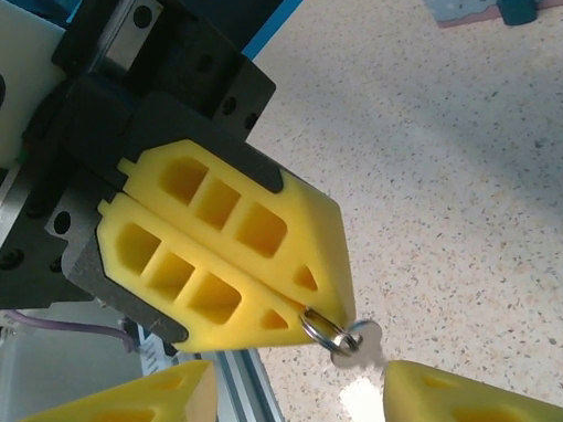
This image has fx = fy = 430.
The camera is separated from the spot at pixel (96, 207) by 4.3 in.
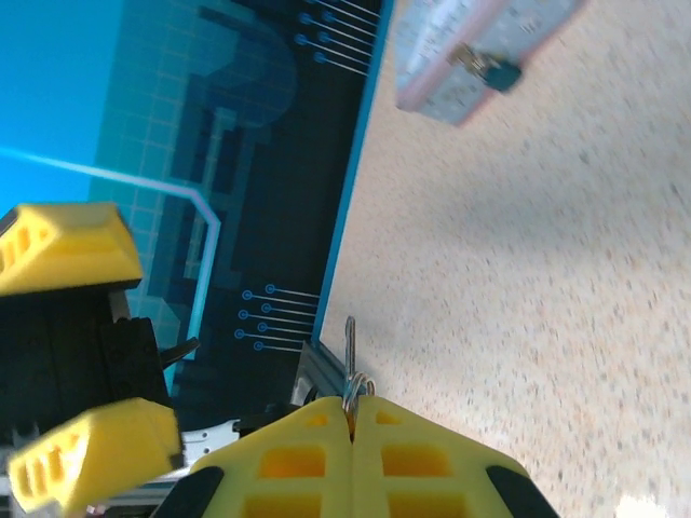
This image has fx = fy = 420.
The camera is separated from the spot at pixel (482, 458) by 2.6 in.
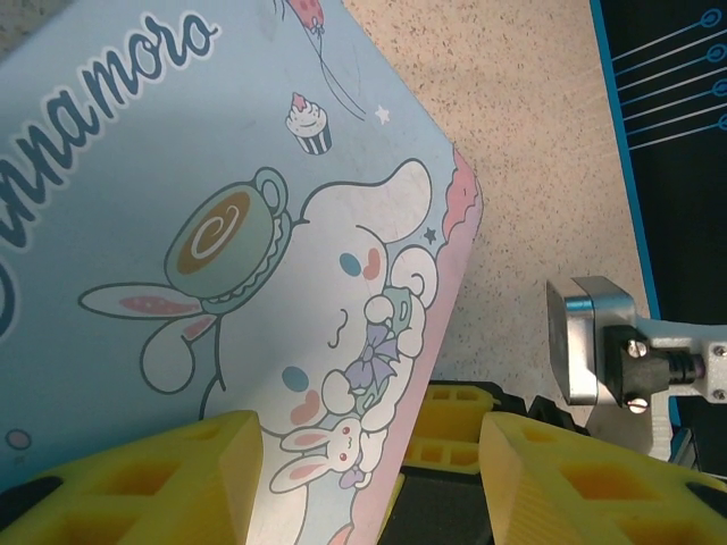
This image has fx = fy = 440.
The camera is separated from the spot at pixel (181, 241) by 3.6 in.
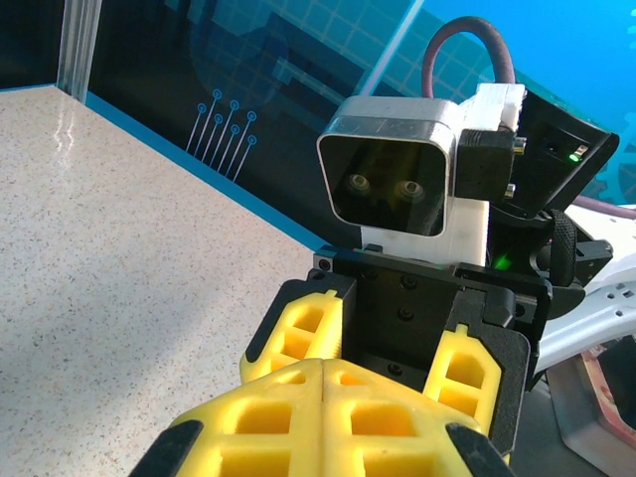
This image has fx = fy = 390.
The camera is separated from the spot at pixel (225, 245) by 23.6 in.
